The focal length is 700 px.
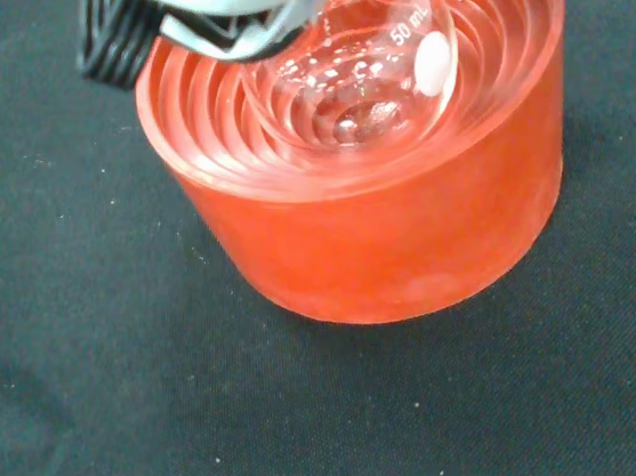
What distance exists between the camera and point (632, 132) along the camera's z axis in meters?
0.18

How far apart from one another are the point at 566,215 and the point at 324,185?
70 mm

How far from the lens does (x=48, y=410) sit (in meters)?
0.17

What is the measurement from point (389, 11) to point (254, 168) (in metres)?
0.04

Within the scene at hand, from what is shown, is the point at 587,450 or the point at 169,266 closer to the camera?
the point at 587,450

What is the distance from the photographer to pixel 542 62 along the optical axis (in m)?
0.13

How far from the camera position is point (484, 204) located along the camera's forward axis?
0.464 ft

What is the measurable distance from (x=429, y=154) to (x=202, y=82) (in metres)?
0.07

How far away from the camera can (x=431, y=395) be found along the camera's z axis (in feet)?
0.50

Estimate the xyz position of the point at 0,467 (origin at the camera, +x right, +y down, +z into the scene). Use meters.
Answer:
(-0.076, 0.055, 0.169)

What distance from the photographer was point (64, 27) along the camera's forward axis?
273 mm

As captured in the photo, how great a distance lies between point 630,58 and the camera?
7.58 inches

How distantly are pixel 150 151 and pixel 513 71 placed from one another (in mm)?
122

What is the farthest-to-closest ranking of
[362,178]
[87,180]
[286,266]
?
[87,180]
[286,266]
[362,178]

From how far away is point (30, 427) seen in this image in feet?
0.57

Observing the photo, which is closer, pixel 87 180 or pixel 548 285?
pixel 548 285

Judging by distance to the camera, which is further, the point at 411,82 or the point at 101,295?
the point at 101,295

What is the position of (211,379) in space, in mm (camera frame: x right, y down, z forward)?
(-25, 34, 168)

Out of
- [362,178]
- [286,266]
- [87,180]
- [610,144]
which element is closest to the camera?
[362,178]

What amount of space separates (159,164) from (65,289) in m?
0.05

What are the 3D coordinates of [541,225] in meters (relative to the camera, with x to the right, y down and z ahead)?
(0.053, -0.003, 0.166)

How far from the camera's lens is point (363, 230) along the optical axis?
13.5 cm

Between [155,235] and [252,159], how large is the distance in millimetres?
55
